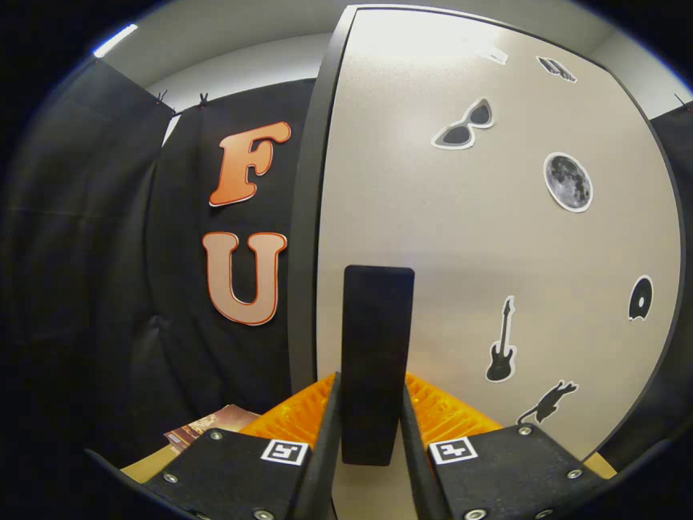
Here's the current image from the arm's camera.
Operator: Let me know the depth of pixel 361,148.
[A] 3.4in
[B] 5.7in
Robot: B
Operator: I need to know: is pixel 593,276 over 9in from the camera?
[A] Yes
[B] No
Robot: B
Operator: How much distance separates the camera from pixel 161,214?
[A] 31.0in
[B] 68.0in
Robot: A
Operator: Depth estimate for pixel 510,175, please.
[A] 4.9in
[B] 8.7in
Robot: A
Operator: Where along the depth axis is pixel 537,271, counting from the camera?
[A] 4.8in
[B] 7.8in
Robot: A
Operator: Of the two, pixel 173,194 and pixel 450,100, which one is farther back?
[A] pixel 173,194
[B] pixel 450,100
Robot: A
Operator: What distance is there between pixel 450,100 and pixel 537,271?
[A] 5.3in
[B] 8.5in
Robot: A
